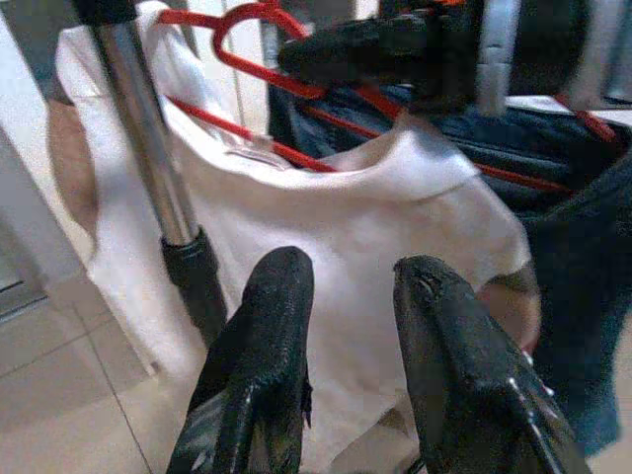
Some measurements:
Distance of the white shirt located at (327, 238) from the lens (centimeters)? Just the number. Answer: 28.7
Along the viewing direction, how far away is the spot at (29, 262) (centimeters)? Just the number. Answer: 100.4
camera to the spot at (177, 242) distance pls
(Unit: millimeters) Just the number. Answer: 229
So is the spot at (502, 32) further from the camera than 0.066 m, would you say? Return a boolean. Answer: True
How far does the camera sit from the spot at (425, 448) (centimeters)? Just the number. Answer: 6.9
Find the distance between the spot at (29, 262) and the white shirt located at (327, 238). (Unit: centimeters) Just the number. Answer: 102.7
